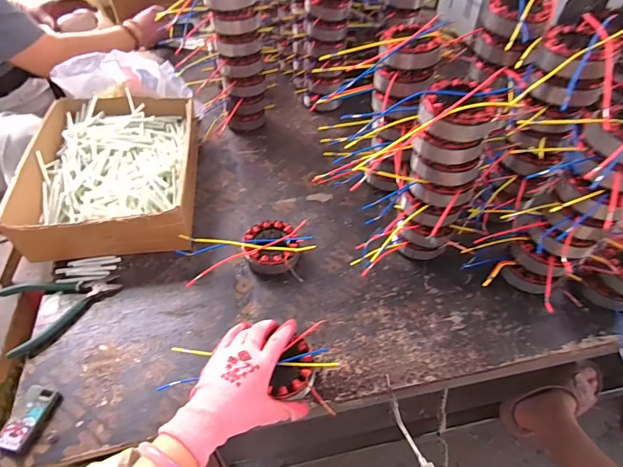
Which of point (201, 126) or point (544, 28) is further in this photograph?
point (201, 126)

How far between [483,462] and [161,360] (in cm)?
81.8

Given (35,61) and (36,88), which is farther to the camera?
(36,88)

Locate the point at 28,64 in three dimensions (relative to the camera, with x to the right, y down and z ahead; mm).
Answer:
(-575, -344, 819)

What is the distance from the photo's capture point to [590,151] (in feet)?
1.424

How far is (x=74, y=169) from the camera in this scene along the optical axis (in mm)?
658

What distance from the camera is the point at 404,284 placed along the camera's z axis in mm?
590

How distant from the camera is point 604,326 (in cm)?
54.6

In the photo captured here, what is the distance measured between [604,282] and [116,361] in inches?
26.37

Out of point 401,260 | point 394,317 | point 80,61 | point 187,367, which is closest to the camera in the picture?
point 187,367

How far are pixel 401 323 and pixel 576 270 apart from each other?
0.907 feet

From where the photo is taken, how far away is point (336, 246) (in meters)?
0.633

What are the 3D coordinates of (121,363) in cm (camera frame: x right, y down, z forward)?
(-24.1, 16.6, 50.0)

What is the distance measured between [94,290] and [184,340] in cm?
15.5

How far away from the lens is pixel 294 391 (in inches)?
17.71

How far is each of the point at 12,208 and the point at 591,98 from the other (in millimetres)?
775

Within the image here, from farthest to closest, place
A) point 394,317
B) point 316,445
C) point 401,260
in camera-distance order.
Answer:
point 316,445
point 401,260
point 394,317

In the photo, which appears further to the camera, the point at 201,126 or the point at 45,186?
the point at 201,126

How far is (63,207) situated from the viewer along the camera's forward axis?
626mm

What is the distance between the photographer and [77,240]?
0.550m

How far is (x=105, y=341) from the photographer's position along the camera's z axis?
0.519 meters

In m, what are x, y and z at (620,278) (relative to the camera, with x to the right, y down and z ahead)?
(0.423, 0.061, 0.526)

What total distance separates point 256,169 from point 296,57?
32.2cm
